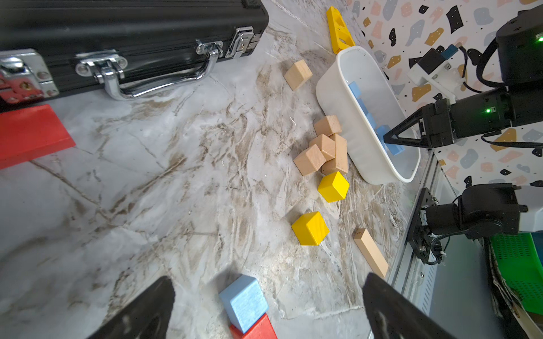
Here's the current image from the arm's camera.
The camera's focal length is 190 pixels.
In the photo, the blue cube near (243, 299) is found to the left of the gripper.
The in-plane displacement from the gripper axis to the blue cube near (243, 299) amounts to 2 centimeters left and 8 centimeters down.
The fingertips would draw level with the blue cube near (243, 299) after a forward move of 4 centimeters.
